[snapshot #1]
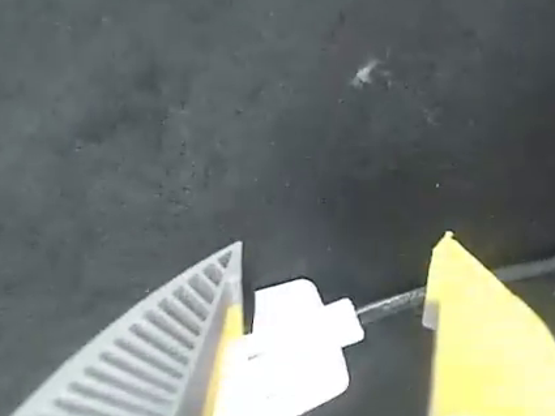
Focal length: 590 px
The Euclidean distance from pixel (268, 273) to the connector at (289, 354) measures 2.2 centimetres.
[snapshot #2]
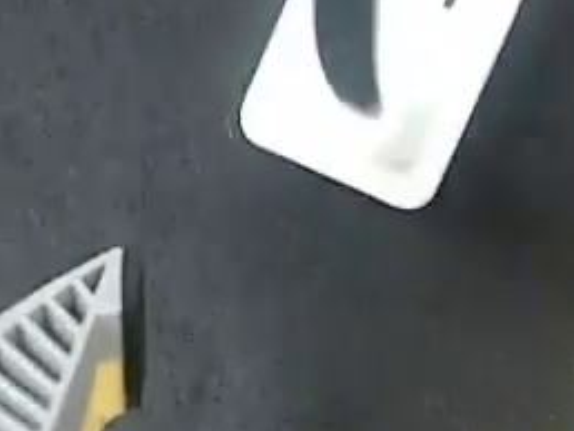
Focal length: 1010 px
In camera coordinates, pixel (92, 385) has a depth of 10.9 centimetres.
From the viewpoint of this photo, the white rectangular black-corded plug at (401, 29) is 15.9 centimetres away.
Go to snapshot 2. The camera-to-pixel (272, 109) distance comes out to 16.2 centimetres.
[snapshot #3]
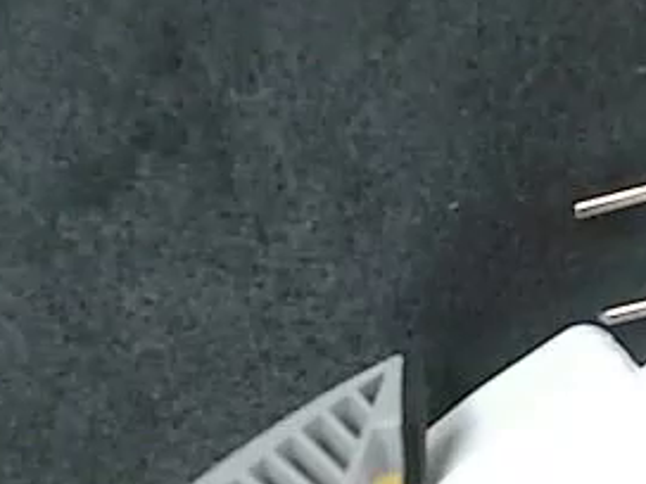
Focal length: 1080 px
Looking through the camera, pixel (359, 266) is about 12.9 centimetres away.
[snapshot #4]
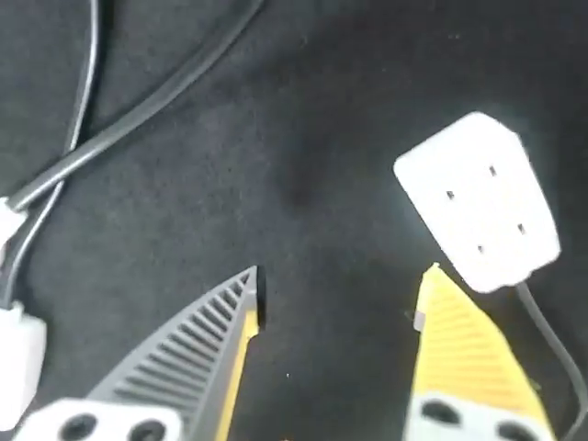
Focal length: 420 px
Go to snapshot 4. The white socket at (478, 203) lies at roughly 11.4 centimetres from the camera.
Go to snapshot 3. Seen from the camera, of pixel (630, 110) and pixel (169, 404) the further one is pixel (169, 404).
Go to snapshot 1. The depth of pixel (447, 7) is 14.1 centimetres.
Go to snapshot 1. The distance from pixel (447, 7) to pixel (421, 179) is 4.4 centimetres.
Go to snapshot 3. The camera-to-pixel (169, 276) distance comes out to 13.4 centimetres.
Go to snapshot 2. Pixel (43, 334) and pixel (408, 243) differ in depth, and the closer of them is pixel (43, 334).
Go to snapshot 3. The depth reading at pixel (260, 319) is 13.3 centimetres.
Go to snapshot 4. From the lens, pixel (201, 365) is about 9.0 centimetres away.
